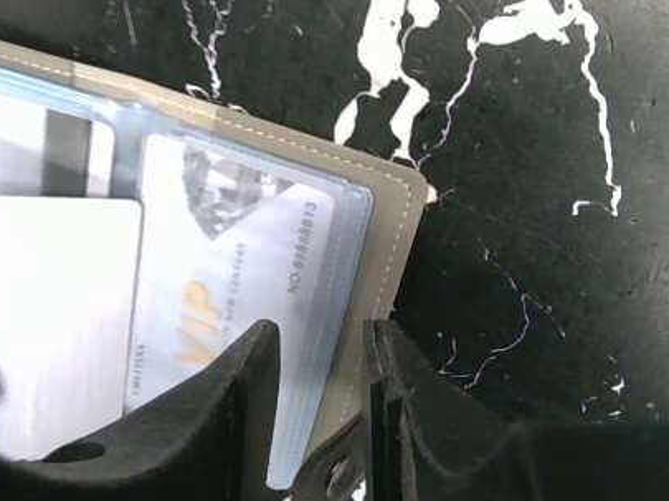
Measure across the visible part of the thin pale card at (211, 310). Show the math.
Actual size ≈ 5.2 cm
Opposite edges: (135, 305), (312, 317)
Size in the image = √((312 − 135)² + (317 − 305)²) = 177 px
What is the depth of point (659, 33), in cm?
13.5
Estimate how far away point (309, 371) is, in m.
0.182
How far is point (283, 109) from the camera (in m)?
0.165
